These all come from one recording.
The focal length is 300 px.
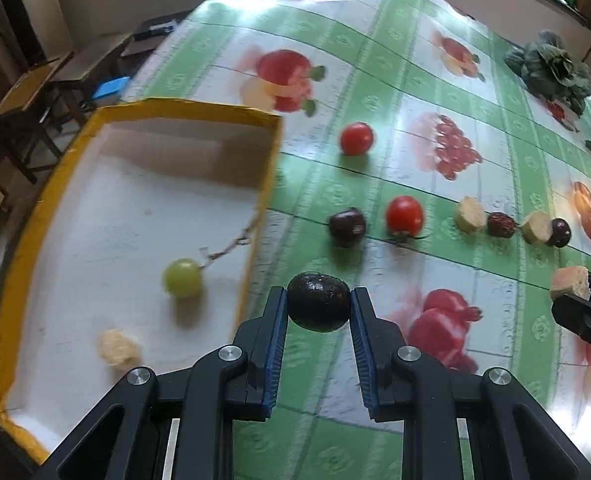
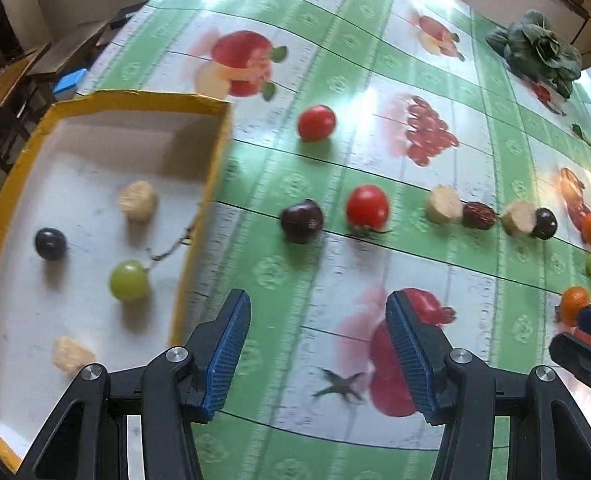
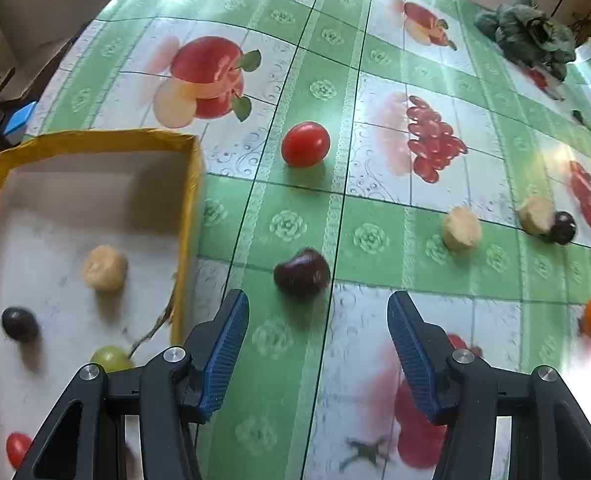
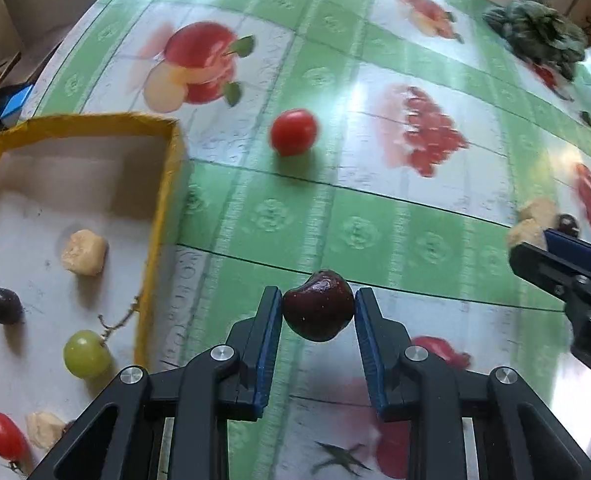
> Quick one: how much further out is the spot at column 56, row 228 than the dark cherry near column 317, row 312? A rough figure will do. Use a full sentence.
The camera's distance to the spot at column 56, row 228 is greater than its distance to the dark cherry near column 317, row 312 by 5 cm.
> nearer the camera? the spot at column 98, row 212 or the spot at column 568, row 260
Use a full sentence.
Of the spot at column 98, row 212 and the spot at column 568, row 260, nearest the camera position is the spot at column 568, row 260.
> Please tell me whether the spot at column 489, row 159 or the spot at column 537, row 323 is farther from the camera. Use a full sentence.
In terms of distance to the camera, between the spot at column 489, row 159 and the spot at column 537, row 323 the larger belongs to the spot at column 489, row 159.
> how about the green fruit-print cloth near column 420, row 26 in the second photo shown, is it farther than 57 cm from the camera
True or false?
False.
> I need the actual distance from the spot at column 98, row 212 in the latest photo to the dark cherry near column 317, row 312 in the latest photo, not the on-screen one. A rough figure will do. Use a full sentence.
The direct distance between the spot at column 98, row 212 in the latest photo and the dark cherry near column 317, row 312 in the latest photo works out to 15 cm.
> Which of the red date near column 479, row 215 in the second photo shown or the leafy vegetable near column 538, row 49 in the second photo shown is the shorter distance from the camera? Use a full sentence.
Depth-wise, of the red date near column 479, row 215 in the second photo shown and the leafy vegetable near column 538, row 49 in the second photo shown, the nearer is the red date.
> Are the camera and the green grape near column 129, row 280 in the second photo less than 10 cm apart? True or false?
False.
